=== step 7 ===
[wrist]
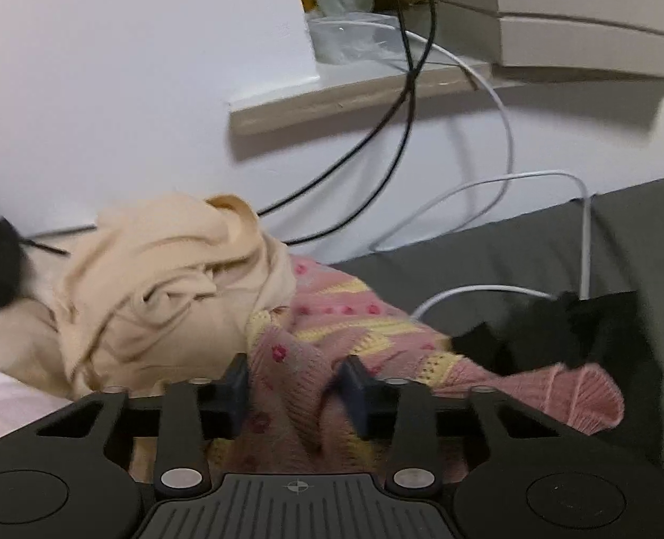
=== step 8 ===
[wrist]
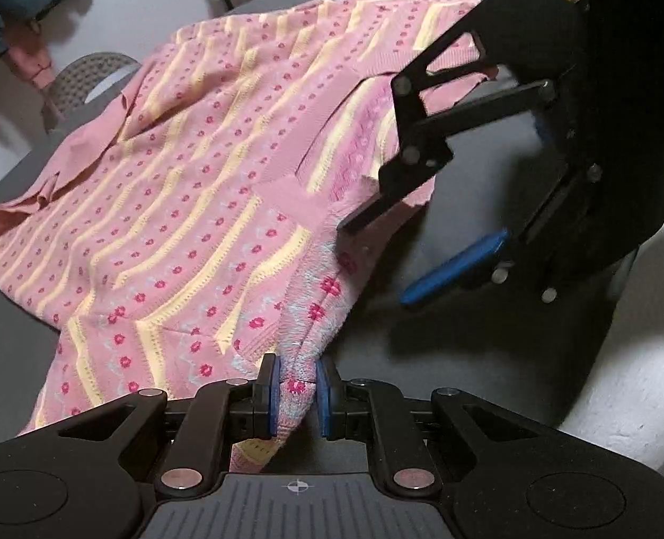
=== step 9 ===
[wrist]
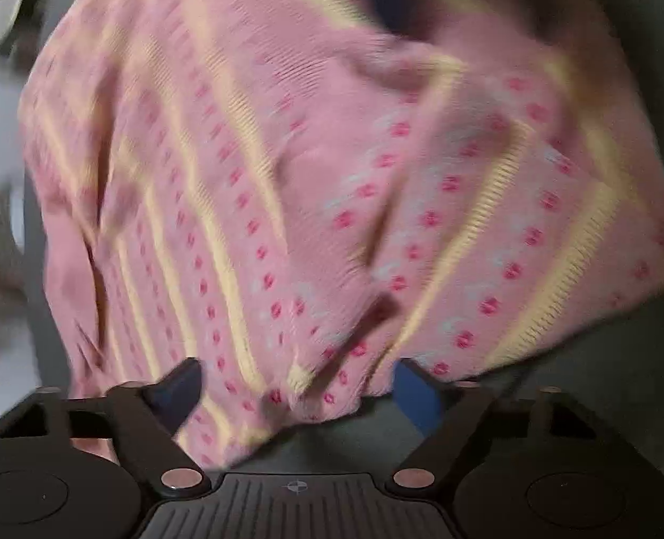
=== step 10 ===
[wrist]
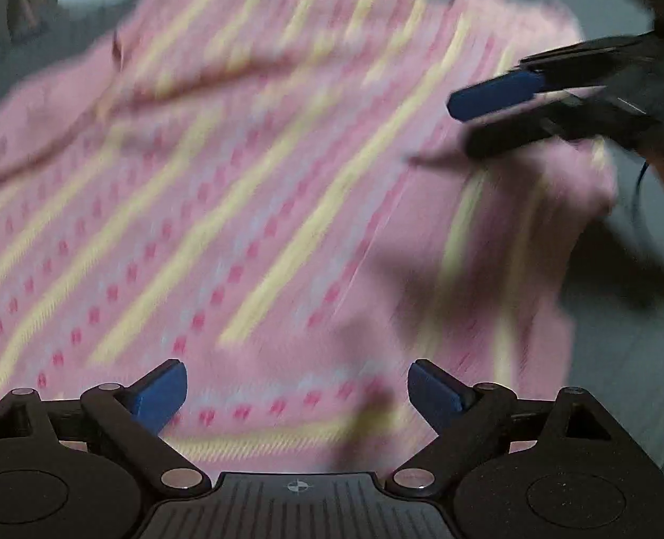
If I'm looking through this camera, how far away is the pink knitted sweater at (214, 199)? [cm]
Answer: 24.2
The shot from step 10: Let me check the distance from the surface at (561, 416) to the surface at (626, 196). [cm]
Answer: 32.2
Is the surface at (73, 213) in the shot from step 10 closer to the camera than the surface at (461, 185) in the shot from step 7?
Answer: yes
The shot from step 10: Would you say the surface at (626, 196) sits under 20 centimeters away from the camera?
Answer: no
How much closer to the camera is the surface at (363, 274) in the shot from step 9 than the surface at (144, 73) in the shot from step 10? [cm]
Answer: 8.6
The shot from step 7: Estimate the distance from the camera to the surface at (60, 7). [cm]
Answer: 15.8
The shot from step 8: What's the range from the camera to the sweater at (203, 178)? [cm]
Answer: 31.2
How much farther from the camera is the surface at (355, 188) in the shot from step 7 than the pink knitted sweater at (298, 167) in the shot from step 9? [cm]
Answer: 8.4
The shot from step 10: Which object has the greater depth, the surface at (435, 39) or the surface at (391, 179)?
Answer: surface at (435, 39)
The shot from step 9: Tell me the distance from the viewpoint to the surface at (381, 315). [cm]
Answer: 19.2
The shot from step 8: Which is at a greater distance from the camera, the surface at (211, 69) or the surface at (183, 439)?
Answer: surface at (211, 69)
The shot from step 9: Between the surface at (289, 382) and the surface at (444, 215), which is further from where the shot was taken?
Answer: surface at (289, 382)
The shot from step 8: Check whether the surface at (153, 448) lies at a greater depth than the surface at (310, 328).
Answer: no
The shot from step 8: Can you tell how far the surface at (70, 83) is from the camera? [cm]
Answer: 124.1
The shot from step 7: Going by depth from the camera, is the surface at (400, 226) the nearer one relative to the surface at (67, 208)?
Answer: no
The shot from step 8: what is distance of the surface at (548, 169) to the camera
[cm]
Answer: 24.1
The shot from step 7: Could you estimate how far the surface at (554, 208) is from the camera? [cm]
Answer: 34.1
